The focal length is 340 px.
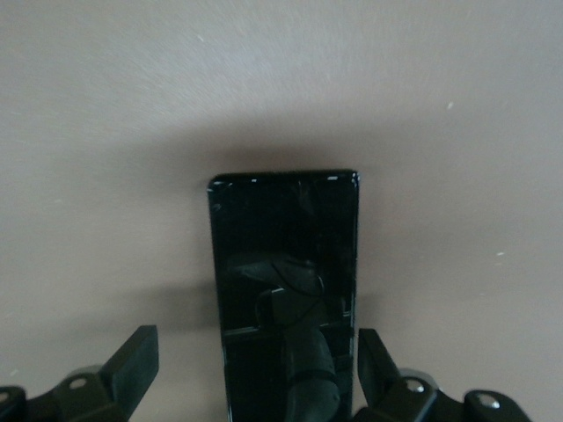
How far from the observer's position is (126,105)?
15.0cm

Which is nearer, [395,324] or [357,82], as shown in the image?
[357,82]

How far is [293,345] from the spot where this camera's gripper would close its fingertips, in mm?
16

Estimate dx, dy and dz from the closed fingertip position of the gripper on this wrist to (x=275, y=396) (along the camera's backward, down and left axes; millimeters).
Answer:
(-8, 34, -7)

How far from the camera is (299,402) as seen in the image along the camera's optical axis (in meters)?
0.172

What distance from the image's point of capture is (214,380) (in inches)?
7.55

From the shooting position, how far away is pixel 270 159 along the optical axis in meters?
0.160

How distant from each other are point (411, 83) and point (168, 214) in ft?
0.424

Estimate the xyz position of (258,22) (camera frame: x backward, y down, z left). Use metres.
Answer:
(-0.144, -0.081, 0.011)

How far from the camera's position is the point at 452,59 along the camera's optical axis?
153 millimetres

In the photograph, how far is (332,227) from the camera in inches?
5.93

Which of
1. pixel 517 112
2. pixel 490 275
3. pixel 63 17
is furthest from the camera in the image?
pixel 490 275

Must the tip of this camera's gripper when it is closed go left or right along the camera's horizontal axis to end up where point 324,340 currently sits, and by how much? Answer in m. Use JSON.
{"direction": "right", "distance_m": 0.030}

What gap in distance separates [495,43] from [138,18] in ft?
0.514

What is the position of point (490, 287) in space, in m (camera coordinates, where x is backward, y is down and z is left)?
(-0.186, 0.042, -0.114)

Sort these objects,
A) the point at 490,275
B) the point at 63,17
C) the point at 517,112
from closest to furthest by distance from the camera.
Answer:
the point at 63,17
the point at 517,112
the point at 490,275

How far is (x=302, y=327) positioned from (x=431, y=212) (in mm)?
86

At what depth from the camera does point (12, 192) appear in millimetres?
158

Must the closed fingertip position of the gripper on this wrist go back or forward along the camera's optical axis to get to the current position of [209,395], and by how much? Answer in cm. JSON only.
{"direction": "forward", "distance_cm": 3.1}

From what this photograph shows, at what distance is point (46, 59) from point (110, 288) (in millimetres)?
109

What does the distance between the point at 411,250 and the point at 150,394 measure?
166 mm

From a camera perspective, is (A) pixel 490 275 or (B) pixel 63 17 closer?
(B) pixel 63 17

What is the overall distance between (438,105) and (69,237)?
0.188 m

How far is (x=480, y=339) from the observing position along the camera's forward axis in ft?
0.639

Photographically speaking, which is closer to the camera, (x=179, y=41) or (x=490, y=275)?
(x=179, y=41)

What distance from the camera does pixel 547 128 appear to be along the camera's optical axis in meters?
0.164

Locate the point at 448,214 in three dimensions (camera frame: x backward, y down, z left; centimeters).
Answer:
(-17.3, 0.1, -8.4)
